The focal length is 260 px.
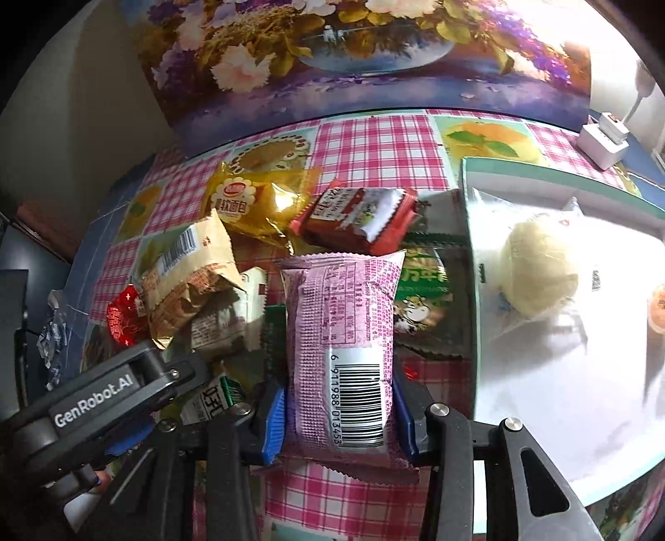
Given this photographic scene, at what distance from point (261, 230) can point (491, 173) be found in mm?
172

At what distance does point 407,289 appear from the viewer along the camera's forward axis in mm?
135

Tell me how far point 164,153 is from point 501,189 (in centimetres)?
56.2

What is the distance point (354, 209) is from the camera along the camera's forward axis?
5.63 inches

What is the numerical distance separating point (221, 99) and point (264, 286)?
269 mm

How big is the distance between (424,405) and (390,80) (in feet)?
0.97

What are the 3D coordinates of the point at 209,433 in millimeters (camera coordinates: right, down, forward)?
(-39, 43, 62)

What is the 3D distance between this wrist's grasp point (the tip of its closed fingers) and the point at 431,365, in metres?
0.05

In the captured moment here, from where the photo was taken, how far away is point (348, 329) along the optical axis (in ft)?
0.30

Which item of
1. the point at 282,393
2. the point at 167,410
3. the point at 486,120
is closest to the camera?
the point at 282,393

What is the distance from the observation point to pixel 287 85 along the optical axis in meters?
0.22

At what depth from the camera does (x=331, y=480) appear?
123 mm

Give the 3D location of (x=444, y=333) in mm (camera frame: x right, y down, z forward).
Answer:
(59, 23, 131)

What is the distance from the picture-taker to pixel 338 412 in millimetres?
83

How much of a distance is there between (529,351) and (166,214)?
392mm

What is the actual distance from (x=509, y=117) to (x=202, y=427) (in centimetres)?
37.3

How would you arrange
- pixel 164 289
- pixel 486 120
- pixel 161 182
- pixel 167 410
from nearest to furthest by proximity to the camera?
pixel 164 289 < pixel 167 410 < pixel 486 120 < pixel 161 182

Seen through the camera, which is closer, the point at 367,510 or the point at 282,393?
the point at 282,393

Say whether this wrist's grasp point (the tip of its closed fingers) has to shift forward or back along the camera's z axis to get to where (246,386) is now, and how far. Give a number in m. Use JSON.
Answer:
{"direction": "forward", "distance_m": 0.020}

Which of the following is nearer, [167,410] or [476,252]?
[476,252]

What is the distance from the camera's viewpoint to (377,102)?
227 millimetres

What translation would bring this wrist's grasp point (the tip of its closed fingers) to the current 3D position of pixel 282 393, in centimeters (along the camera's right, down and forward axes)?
(-2.2, 0.1, -3.9)

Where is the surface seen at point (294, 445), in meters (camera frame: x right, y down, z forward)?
(-0.016, 0.060, 0.086)

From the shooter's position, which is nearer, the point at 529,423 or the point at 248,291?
the point at 529,423

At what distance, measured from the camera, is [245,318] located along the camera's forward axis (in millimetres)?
155

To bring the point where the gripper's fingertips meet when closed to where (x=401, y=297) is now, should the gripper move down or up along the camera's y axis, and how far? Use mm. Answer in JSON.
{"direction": "up", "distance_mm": 34}

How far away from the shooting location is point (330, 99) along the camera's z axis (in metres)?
0.23
